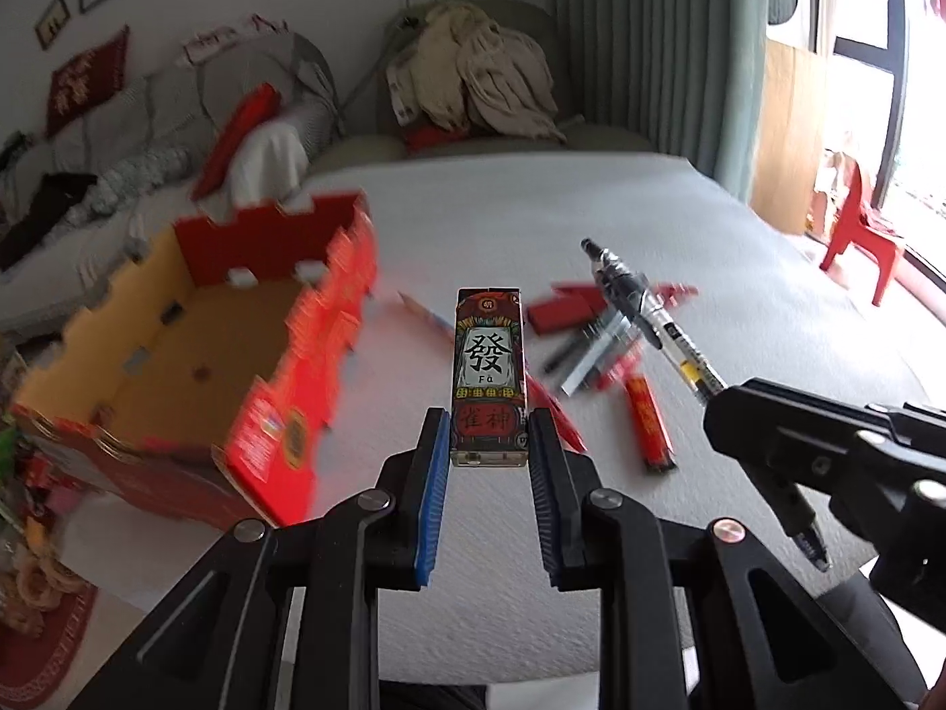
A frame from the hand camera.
Edge to edge, the small decorated box located at (x=488, y=376) spans 0.023 m.
The small decorated box located at (x=488, y=376) lies at roughly 0.131 m from the camera.
Checking the white table located at (x=631, y=234) against the open red cardboard tray located at (x=228, y=356), the farther from the camera turns out to be the white table.
